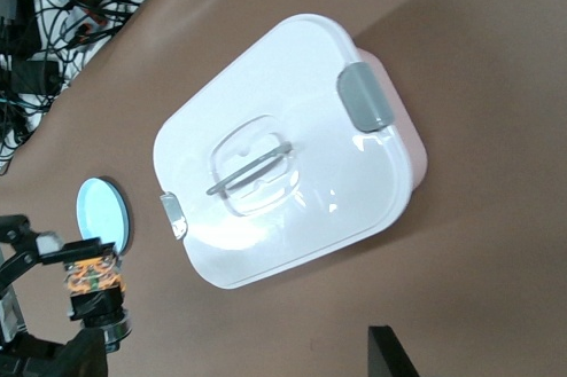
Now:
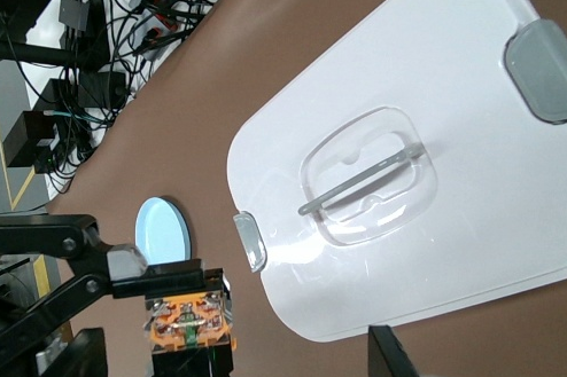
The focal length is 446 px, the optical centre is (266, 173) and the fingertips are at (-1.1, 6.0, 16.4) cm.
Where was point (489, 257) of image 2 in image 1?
[331, 221]
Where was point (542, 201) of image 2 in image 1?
[360, 183]
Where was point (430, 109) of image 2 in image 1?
[295, 118]
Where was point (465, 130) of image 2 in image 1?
[316, 134]
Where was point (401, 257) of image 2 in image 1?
[279, 223]
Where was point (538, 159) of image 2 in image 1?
[357, 156]
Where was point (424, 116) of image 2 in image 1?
[291, 123]
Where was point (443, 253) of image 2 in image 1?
[305, 220]
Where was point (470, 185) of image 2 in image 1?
[319, 172]
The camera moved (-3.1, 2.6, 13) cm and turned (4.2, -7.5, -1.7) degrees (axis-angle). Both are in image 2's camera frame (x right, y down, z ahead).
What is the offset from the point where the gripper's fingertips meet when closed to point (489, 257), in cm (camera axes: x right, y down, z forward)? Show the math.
Same point in image 1: (331, 221)
Lens distortion: small
Without the rotation = (331, 221) rotated by (-4.2, 7.5, 1.7) degrees = (391, 259)
Parallax in x = 391 - 489 = -98 px
Pixels from centre = 391 - 266 = 125 px
Depth = (focal length * move right - pixels from centre * move ahead) / parallax = (446 * (-3.1) - 125 * 13) / (-98) = (-1382.6 - 1625) / (-98) = -3007.6 / (-98) = 30.7 cm
Right of the camera = (x - centre x) * depth / focal length = (489 - 266) * 30.7 / 446 = 15.3 cm
Down from the camera = (y - centre y) * depth / focal length = (257 - 173) * 30.7 / 446 = 5.8 cm
From the fingertips = (right, down, depth) - fingertips = (15.3, 5.8, 30.7) - (-1.1, 6.0, 16.4) = (16.4, -0.2, 14.3) cm
If I closed now, would that point be between the fingertips? no
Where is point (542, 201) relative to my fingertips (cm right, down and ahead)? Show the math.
Same point in image 1: (360, 183)
Lens distortion: small
Without the rotation = (360, 183) rotated by (-4.2, 7.5, 1.7) degrees = (423, 221)
Parallax in x = 423 - 542 = -119 px
Pixels from centre = 423 - 266 = 157 px
Depth = (focal length * move right - pixels from centre * move ahead) / parallax = (446 * (-3.1) - 157 * 13) / (-119) = (-1382.6 - 2041) / (-119) = -3423.6 / (-119) = 28.8 cm
Right of the camera: about 18.1 cm
Down from the camera: about 1.8 cm
From the fingertips = (right, down, depth) - fingertips = (18.1, 1.8, 28.8) - (-1.1, 6.0, 16.4) = (19.2, -4.2, 12.4) cm
If I closed now, would that point be between the fingertips? no
